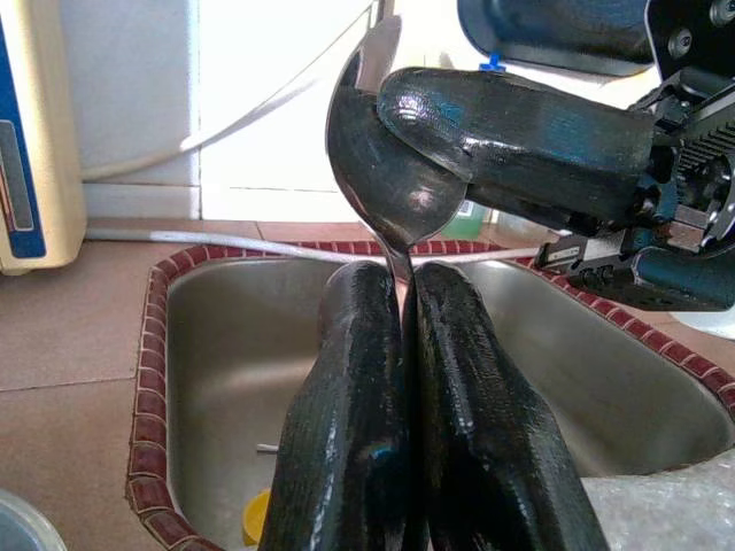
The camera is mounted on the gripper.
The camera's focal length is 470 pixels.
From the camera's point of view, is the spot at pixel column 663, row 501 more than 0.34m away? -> No.
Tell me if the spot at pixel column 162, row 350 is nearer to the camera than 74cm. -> Yes.
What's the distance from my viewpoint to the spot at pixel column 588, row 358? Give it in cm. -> 47.4
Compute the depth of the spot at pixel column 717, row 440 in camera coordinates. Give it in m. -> 0.345
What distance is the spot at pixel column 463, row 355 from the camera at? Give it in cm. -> 6.6
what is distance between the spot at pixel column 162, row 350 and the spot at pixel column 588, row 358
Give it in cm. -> 39.9
